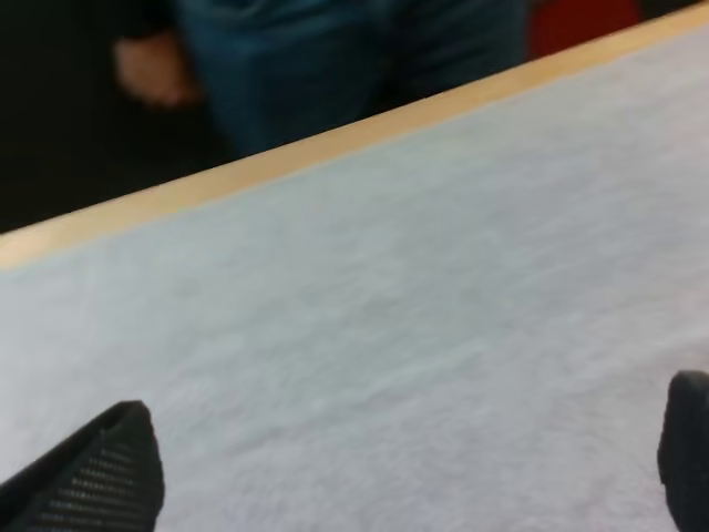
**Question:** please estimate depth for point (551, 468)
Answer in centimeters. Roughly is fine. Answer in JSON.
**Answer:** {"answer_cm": 40}

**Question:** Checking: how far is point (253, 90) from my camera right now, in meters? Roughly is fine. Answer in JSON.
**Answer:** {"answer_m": 0.70}

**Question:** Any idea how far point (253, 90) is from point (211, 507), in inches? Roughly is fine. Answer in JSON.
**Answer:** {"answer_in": 17}

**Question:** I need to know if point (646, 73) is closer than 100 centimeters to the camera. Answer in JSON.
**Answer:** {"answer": true}

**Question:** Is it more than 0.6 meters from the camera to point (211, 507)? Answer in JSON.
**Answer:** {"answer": false}

